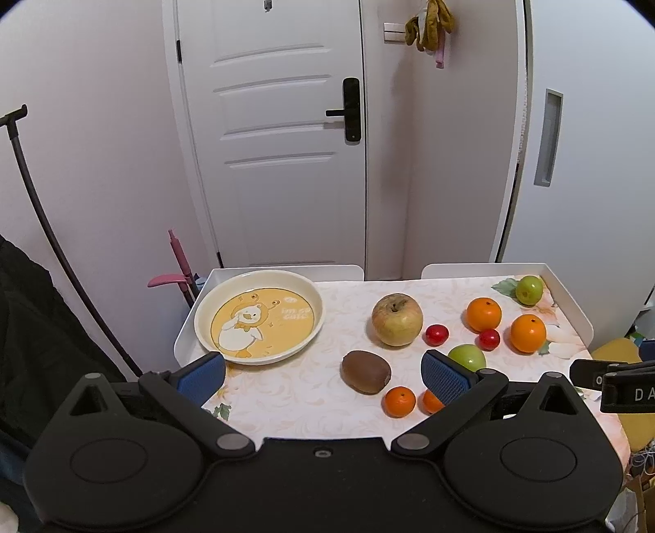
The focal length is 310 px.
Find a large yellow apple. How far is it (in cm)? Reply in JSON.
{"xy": [396, 317], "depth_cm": 39.3}
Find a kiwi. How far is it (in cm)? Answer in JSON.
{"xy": [364, 371], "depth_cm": 35.8}
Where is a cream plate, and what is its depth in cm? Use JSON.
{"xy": [260, 317], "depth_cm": 47.8}
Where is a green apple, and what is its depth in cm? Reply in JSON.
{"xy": [531, 285], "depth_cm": 44.4}
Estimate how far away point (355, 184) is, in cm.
131.3
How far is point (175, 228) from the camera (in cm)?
121.0
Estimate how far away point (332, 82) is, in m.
1.040
